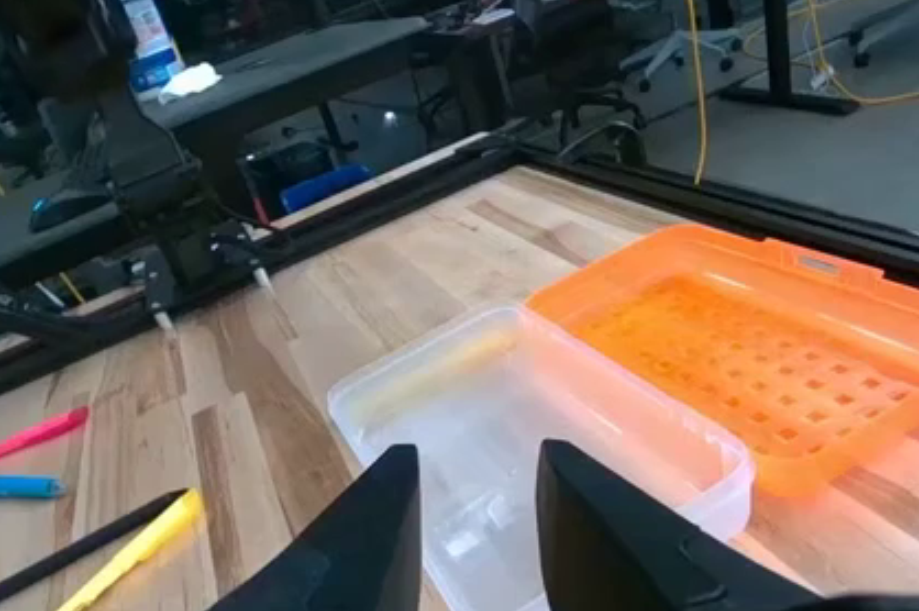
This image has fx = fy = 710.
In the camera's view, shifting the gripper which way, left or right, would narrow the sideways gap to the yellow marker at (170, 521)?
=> Left
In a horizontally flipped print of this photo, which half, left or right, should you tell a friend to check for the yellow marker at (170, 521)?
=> Right
